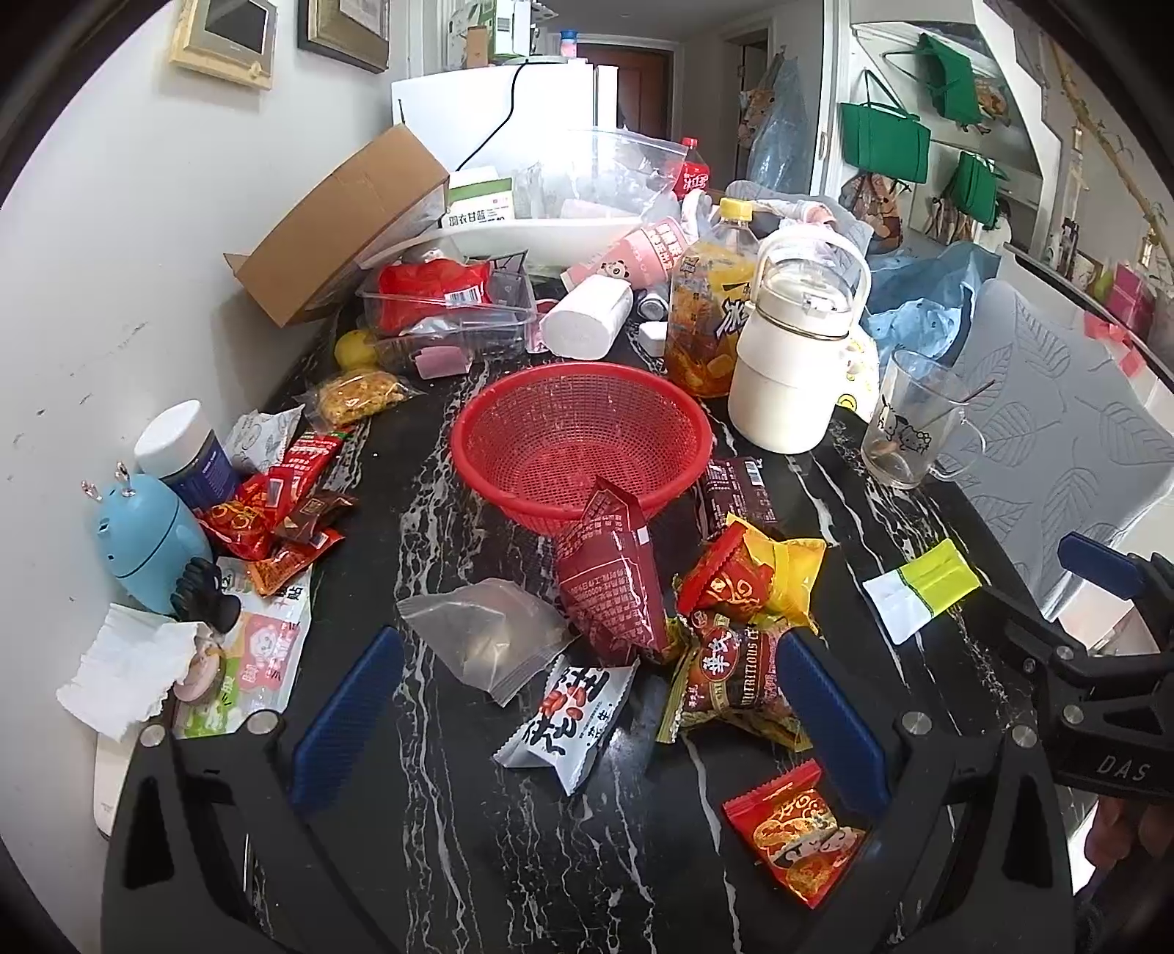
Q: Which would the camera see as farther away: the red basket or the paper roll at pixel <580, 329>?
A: The paper roll.
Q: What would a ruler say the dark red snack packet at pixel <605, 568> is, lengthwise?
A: 0.089 m.
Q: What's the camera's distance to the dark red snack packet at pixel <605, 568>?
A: 0.202 m.
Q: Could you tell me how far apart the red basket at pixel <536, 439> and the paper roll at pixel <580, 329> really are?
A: 0.164 m.
